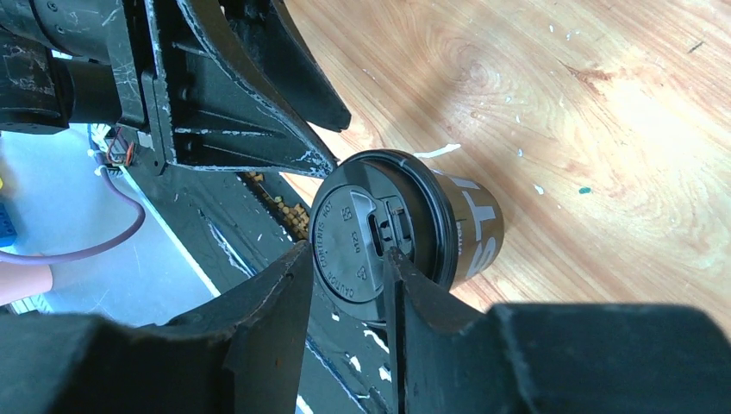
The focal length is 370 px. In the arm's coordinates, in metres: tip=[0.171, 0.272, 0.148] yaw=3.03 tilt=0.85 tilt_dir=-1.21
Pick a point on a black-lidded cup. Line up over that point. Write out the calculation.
Black-lidded cup: pixel (389, 204)
Where the gripper would land: (370, 238)
Gap right in the image ≈ 0.008 m
Gap up in the image ≈ 0.015 m
Image right, in the arm's axes = (cos(yaw), sin(yaw)) = (cos(3.03), sin(3.03)) = (-0.994, 0.111)
Image up, in the arm's axes = (-sin(yaw), cos(yaw)) = (-0.111, -0.994)
Move = gap right · image right + gap up · image up = 0.008 · (-0.994, 0.111) + 0.015 · (-0.111, -0.994) = (-0.010, -0.014) m
Target = tip + move = (0.171, 0.272) + (-0.010, -0.014) = (0.161, 0.258) m
Length of the move = √((-0.010)² + (-0.014)²) = 0.017 m
Lined up to begin with (within 0.02 m)? 0.017 < 0.02, so yes
